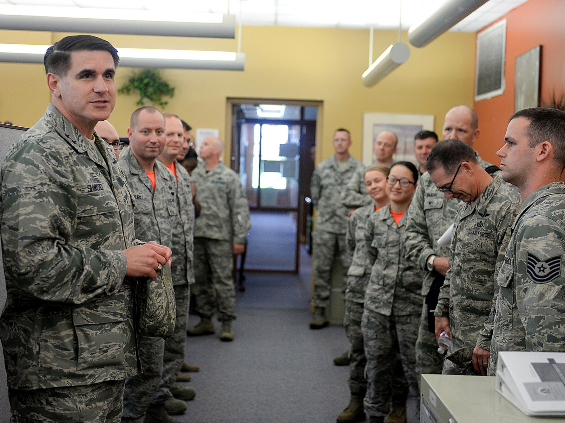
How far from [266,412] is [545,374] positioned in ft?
6.86

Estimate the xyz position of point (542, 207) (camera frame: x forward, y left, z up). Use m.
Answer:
(1.37, -0.72, 0.01)

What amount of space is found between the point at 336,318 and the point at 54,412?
152 inches

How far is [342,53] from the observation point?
5.65 meters

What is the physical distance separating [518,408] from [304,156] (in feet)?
20.9

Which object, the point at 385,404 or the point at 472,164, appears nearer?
the point at 472,164

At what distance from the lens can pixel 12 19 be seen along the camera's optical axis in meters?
3.53

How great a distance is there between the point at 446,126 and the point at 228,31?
1.63m

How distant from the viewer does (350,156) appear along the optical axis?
5142mm

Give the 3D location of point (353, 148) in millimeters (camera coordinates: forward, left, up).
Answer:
(5686, -819, 729)

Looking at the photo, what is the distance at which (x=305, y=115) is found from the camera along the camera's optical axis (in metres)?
9.00

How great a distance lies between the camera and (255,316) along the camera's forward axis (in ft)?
16.8

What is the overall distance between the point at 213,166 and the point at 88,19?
5.29 ft

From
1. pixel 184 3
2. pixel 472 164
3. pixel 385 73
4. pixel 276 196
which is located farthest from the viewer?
pixel 276 196

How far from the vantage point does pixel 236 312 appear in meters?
5.25

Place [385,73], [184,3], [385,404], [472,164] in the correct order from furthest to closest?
1. [184,3]
2. [385,73]
3. [385,404]
4. [472,164]

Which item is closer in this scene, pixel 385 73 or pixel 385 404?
pixel 385 404

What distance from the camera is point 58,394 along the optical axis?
52.6 inches

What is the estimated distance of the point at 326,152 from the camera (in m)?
5.66

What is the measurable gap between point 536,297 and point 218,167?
3581mm

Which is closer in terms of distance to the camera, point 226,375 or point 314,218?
point 226,375

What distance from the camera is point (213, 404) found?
303 cm

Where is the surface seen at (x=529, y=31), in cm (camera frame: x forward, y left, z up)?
(443, -223, 163)
